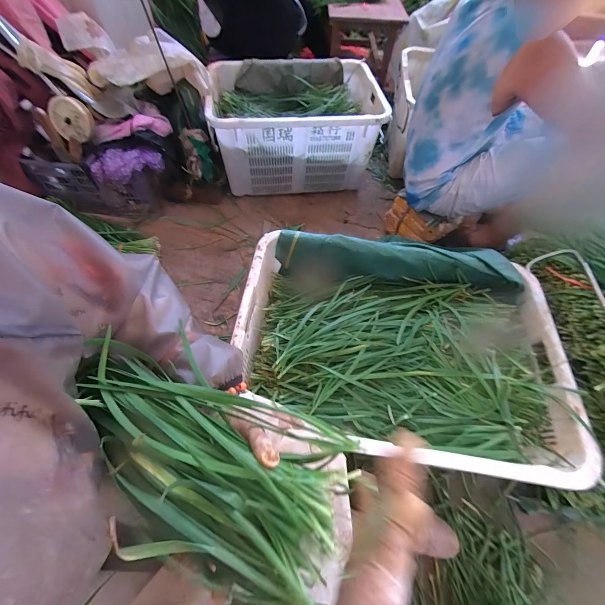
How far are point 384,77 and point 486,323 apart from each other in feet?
5.398

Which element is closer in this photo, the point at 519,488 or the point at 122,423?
the point at 122,423

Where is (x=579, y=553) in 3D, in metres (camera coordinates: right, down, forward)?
(0.672, 0.608, 0.722)

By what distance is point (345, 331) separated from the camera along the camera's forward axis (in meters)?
0.658

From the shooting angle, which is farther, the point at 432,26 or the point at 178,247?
the point at 432,26

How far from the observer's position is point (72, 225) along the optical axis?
0.806ft

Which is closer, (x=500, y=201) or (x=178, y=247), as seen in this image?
(x=500, y=201)

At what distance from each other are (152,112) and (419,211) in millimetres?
1004

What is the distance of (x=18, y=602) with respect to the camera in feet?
0.421

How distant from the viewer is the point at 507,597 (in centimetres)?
63.7

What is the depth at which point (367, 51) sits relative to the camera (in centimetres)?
173.8

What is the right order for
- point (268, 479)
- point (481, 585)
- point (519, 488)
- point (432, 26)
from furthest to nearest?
1. point (432, 26)
2. point (519, 488)
3. point (481, 585)
4. point (268, 479)

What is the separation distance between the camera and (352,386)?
64.2 cm

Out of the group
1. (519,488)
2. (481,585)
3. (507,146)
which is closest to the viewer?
(481,585)

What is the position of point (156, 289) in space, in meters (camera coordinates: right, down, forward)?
(-0.166, -0.015, 0.319)

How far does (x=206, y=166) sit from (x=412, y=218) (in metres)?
0.817

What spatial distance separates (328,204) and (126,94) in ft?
2.674

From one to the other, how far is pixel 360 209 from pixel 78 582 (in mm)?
1344

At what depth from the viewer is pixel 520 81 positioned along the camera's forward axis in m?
0.693

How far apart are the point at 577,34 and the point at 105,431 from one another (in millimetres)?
1554

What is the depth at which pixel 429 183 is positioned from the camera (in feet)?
2.898

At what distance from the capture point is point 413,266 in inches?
28.84

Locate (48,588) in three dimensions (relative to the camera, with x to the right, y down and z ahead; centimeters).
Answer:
(-13.0, 14.6, 14.5)
